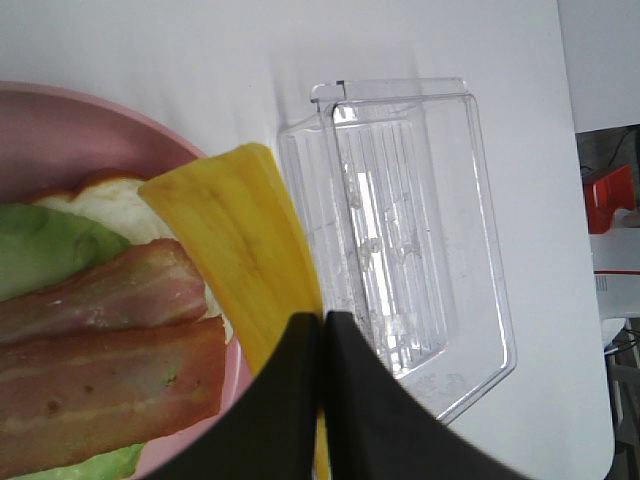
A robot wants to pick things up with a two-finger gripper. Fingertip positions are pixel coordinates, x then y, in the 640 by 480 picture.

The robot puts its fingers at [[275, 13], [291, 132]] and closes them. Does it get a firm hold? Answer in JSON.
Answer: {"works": false, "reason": "finger_hits_object"}

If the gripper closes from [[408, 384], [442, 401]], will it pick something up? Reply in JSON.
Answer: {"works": false, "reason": "slips"}

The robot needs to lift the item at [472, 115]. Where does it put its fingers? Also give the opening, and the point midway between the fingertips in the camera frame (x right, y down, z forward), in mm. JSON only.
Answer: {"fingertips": [[389, 58], [396, 141]], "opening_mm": 53, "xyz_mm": [48, -76, 317]}

